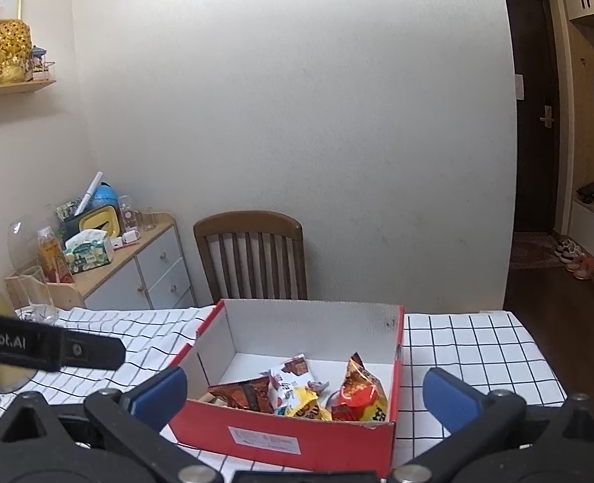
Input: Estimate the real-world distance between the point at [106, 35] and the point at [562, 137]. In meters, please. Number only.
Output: 3.05
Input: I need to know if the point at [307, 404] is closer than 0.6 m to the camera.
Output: yes
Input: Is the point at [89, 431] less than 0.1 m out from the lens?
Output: yes
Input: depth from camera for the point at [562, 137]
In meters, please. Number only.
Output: 2.26
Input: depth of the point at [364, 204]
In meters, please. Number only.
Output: 1.23
